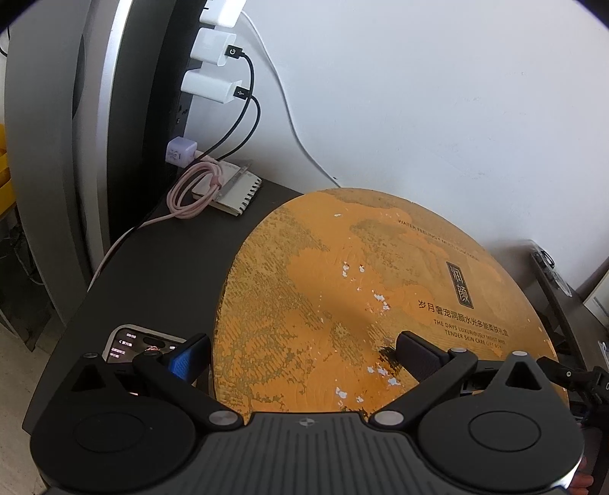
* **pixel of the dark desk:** column 160, row 266
